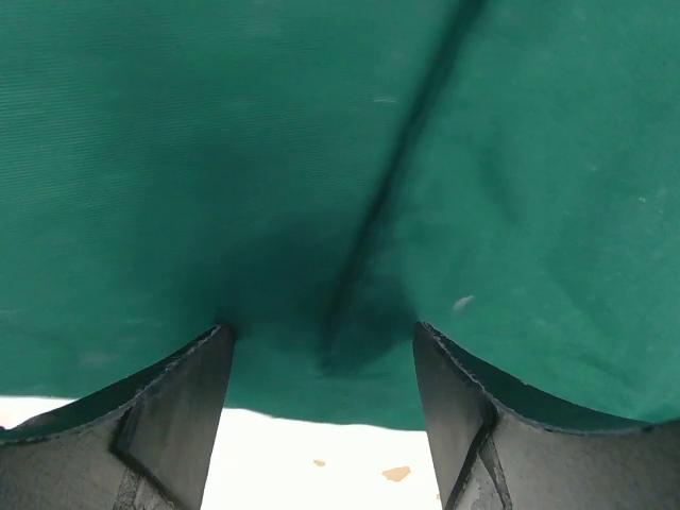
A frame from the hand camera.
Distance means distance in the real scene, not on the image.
Question: Distance between the spot at pixel column 250, row 225 and the spot at pixel column 563, row 193 please
Roughly is fine.
Answer: ~0.11 m

Question: Does the spot at pixel column 563, row 193 or the spot at pixel column 45, row 176 sit farther from the camera?
Answer: the spot at pixel column 563, row 193

Question: Camera-to-spot at pixel column 441, row 277 range? Roughly is fine.
Answer: ~0.15 m

Question: Which one is farther, camera-wise: the spot at pixel column 265, row 135 or the spot at pixel column 115, row 363?
Answer: the spot at pixel column 115, row 363

Question: Camera distance of the spot at pixel column 250, row 225? Roughly is fine.
Answer: ~0.13 m

Question: Work out how far the spot at pixel column 357, row 197 is from the camera's viewpoint. Roughly is fine.
Answer: ~0.13 m

Question: What is the direct line distance between the spot at pixel column 441, row 277 and the spot at pixel column 265, row 135? Roughly is fine.
Answer: ~0.08 m

